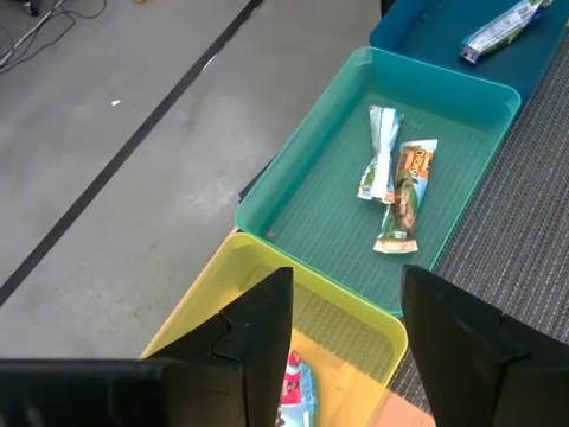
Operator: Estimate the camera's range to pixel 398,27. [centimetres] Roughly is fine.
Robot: Relative to the camera, pixel 398,27 sits at a depth of 48 cm.
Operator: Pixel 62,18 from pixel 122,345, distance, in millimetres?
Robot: The 3D distance between pixel 62,18 and pixel 122,345 comes to 2115 mm.
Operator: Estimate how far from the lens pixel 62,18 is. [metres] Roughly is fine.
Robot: The distance from the camera to pixel 62,18 is 2.42 m.
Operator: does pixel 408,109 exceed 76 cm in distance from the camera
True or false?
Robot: False.
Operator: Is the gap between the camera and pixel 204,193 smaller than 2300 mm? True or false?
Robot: True.
